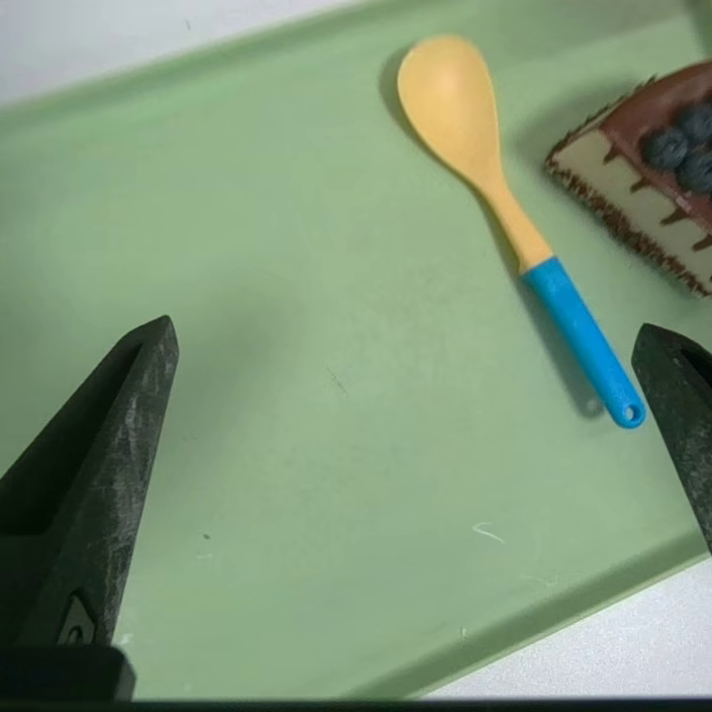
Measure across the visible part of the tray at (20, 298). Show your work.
True size ≈ 27.4 cm
Edge pixels: (243, 38), (476, 670)
Apparent size = √((476 − 243)² + (670 − 38)²) = 674 px
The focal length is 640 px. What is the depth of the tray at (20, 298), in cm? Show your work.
Distance from the camera = focal length × true size / apparent size = 640 × 27.4 / 674 = 26.0 cm
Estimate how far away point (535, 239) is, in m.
0.264
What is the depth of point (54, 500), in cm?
7.9
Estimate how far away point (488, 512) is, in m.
0.265
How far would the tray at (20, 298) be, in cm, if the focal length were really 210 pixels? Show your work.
Distance from the camera = focal length × true size / apparent size = 210 × 27.4 / 674 = 8.5 cm
